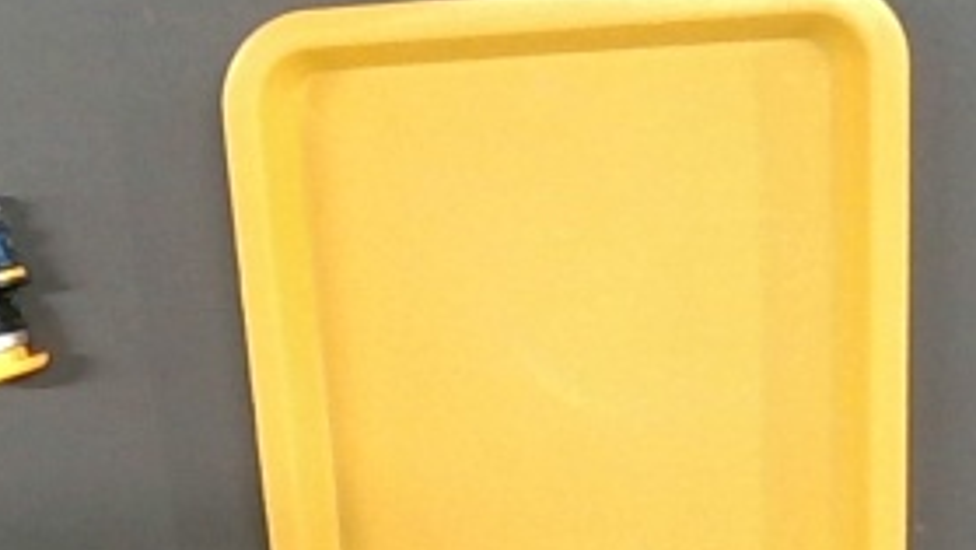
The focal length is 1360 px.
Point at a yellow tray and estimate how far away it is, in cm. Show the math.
Position in the image: (575, 243)
Edges: (258, 408), (904, 368)
Span in the image = √((904 − 258)² + (408 − 368)²) = 647 px
Real span ≈ 26.2 cm
Depth = focal length × real span ÷ span in the image = 1360 × 26.2 ÷ 647 = 55.1 cm
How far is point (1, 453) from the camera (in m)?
0.612
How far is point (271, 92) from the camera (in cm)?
53.8
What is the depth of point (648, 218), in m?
0.558
